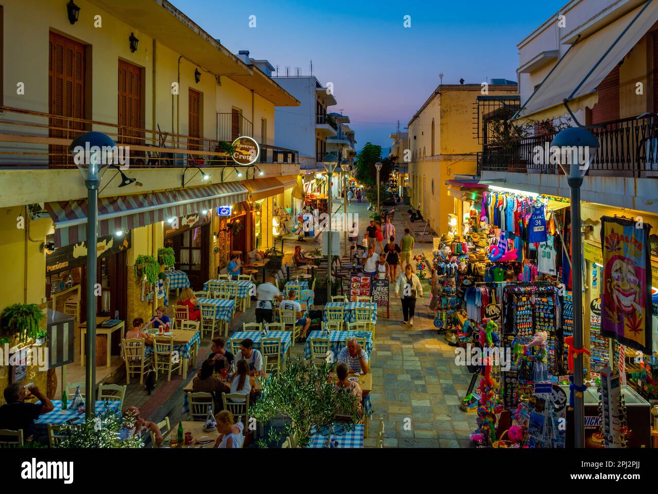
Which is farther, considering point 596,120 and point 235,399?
point 596,120

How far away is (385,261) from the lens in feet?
60.7

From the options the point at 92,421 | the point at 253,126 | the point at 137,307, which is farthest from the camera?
the point at 253,126

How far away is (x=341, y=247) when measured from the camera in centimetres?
2859

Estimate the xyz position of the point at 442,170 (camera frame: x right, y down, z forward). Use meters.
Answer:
(6.40, -4.34, 32.33)

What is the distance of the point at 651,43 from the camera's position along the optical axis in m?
9.42

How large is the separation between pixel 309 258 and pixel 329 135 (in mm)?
35979

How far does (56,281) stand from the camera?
11.3 m

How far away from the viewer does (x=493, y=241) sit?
17.5 meters

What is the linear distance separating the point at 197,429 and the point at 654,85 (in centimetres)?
894

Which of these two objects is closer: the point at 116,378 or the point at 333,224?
the point at 116,378

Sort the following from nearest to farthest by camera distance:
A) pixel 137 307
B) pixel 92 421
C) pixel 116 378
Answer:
pixel 92 421, pixel 116 378, pixel 137 307

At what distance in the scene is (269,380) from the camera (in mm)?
6607

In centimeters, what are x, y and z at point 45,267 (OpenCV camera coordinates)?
(-481, 35, 972)

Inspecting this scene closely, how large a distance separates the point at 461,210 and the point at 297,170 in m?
8.94

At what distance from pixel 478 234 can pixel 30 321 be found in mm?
16189

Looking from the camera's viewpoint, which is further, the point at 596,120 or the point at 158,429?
the point at 596,120

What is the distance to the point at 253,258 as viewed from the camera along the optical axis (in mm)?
22180

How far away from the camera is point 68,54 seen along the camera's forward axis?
33.8 feet

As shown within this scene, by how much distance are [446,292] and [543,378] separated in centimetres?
619

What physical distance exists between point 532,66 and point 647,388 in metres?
11.6

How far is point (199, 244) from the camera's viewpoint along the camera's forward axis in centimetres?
1884

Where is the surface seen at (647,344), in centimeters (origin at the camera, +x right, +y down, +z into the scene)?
(370, 113, 663)
